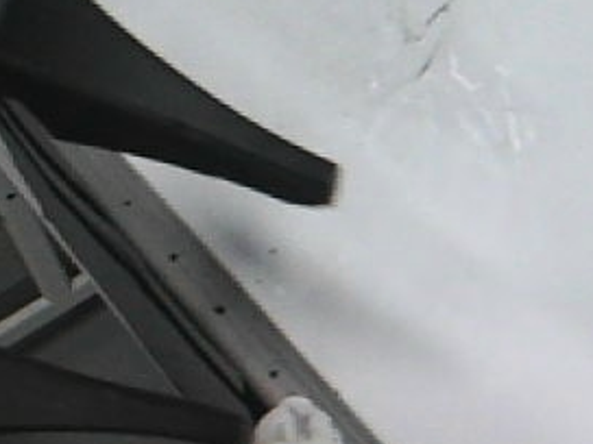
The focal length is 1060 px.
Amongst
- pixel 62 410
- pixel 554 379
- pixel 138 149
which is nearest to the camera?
pixel 62 410

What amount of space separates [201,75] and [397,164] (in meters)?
0.095

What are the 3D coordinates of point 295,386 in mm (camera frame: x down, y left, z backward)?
(51, 0, -328)

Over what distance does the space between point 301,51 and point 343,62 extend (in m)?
0.018

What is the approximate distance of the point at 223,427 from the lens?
0.668ft

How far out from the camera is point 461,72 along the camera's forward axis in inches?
11.88

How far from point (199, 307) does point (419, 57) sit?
0.369 ft

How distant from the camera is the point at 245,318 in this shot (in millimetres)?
347

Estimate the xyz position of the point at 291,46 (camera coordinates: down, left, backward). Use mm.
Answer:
(-56, 2, -347)

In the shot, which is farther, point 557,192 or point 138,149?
point 557,192

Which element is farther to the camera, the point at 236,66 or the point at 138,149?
the point at 236,66

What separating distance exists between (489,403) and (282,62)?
0.132 meters

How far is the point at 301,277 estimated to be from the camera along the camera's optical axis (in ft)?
1.096

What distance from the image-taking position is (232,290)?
35.3cm

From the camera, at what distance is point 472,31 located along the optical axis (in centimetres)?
30.0

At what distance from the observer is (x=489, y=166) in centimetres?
29.2

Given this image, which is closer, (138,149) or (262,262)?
(138,149)

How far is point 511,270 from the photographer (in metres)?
0.284

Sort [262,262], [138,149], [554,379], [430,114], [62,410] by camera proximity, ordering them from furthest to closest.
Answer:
1. [262,262]
2. [430,114]
3. [554,379]
4. [138,149]
5. [62,410]

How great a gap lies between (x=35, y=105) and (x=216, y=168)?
0.130ft

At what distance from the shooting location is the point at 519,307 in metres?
0.281

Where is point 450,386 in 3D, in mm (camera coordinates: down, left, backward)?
(46, -43, -293)

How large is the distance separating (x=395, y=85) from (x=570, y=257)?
0.254 ft
